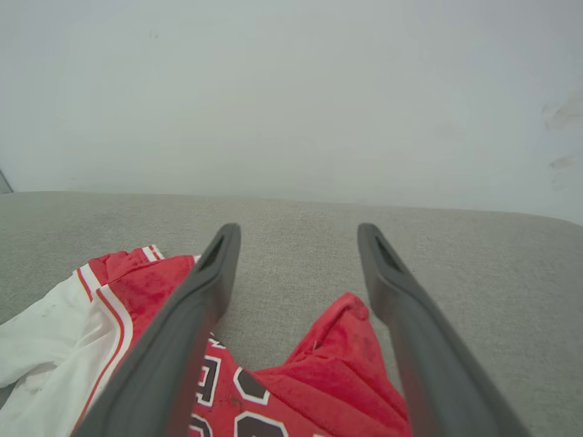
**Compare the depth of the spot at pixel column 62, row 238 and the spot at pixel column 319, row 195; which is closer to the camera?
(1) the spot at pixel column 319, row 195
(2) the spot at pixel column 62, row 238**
(2)

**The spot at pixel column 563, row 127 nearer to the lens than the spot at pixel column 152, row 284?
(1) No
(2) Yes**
(1)

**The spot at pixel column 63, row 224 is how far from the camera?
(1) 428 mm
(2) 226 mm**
(1)

